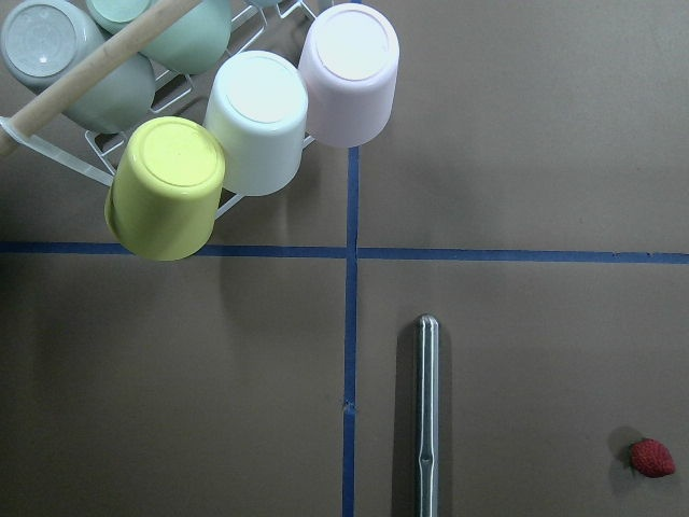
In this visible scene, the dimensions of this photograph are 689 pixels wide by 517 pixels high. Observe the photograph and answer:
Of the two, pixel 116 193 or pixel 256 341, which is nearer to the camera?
pixel 116 193

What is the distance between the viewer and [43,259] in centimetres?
44.3

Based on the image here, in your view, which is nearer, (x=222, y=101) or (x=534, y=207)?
(x=222, y=101)

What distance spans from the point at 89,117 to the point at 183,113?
10.8 centimetres

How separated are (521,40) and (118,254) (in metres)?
0.414

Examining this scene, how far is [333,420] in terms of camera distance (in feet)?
1.420

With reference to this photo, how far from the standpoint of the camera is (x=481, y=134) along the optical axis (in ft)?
1.492

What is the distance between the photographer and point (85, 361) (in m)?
0.436

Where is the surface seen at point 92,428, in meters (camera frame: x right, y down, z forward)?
(-0.218, 0.144, 0.431)

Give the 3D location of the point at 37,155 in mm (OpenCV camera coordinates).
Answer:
(-278, -96, 452)

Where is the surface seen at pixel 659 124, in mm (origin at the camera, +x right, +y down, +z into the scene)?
(287, -125, 456)

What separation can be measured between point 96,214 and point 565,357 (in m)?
0.434

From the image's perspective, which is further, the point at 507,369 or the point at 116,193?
the point at 507,369

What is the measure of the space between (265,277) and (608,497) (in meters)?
0.352

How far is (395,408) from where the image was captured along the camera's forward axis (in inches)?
17.07

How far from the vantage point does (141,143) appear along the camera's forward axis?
0.288 m

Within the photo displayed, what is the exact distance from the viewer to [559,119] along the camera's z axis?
0.456 metres

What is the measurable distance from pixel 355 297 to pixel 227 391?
0.451 feet

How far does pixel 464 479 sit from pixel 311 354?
169mm

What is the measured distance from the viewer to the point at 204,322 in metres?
0.439

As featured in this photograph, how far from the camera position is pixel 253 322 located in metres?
0.439
